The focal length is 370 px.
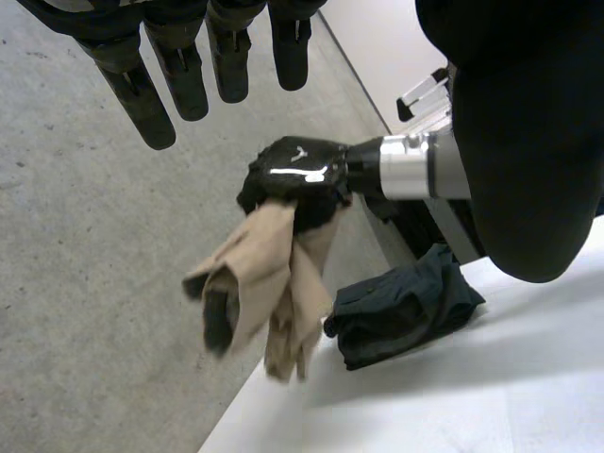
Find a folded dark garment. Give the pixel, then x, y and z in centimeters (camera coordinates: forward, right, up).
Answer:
[400,316], at (54.8, 14.5, -12.9)

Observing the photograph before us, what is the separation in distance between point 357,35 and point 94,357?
8.234ft

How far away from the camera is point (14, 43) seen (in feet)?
2.367

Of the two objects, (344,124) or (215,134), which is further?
(344,124)

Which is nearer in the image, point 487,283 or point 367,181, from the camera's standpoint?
point 367,181

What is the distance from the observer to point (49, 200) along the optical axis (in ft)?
2.131

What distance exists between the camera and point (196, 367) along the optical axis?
2.425 ft

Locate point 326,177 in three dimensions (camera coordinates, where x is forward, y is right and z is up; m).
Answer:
(0.358, 0.022, 0.050)

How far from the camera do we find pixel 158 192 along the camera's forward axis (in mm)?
843

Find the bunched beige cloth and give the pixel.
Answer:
(263,273)

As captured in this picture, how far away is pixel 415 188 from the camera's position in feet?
1.141

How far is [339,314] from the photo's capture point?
1.965 ft

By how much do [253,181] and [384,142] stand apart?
0.134 m

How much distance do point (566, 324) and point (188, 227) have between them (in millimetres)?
736

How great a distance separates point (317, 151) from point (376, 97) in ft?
7.828

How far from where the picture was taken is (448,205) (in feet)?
5.313

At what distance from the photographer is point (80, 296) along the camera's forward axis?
624 millimetres

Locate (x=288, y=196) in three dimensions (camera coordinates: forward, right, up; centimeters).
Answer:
(36.0, -1.4, 3.2)

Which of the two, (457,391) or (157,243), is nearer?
(457,391)
